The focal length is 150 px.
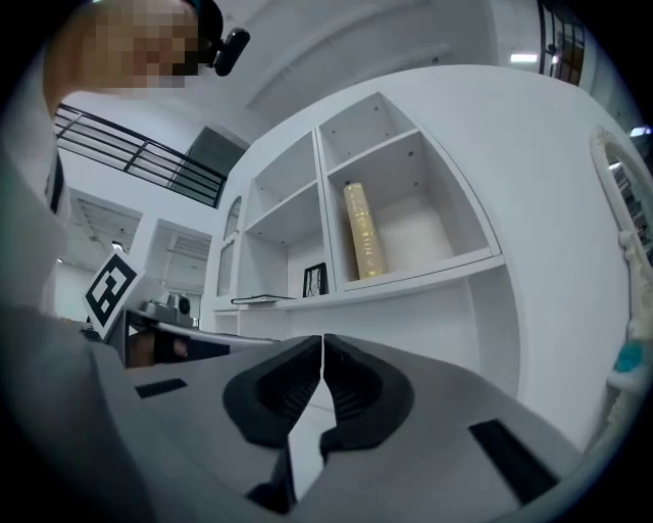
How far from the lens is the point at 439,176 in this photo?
27.7 cm

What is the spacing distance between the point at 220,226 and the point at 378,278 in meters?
2.070

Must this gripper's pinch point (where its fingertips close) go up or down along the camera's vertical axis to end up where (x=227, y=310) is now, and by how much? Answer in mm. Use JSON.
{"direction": "down", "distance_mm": 148}

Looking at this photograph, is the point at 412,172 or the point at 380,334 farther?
the point at 380,334

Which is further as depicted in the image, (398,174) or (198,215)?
(198,215)

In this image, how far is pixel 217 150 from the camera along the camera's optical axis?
2952 millimetres

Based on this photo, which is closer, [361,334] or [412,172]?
[412,172]

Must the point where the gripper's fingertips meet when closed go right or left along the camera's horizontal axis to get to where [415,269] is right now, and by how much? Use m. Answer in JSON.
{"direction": "right", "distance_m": 0.148}

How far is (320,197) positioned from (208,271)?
6.269 ft

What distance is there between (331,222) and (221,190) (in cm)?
292.1

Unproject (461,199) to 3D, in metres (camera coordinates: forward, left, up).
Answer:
(0.211, -0.244, 0.106)

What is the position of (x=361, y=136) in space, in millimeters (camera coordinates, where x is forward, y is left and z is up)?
(522, -149, 502)

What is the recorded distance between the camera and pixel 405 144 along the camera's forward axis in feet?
0.954

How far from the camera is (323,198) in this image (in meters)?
0.371

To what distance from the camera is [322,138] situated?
18.55 inches

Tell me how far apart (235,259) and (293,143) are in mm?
539

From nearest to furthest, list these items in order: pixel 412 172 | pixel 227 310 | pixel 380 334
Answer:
1. pixel 412 172
2. pixel 380 334
3. pixel 227 310

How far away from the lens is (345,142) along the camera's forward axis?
547 mm

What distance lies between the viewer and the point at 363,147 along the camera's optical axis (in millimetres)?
572

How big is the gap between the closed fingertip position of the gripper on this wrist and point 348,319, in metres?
0.452

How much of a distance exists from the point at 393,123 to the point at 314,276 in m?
0.668

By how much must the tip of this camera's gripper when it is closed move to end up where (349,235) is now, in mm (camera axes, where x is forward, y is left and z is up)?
(267, -67, 112)

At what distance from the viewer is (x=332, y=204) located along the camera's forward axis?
353mm

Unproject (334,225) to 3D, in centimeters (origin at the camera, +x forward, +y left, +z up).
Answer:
(33.3, -2.0, 7.5)

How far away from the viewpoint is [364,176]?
389 millimetres

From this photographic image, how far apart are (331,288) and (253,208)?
0.583 metres

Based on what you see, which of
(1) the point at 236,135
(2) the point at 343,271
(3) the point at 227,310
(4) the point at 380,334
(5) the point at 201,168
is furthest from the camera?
(1) the point at 236,135
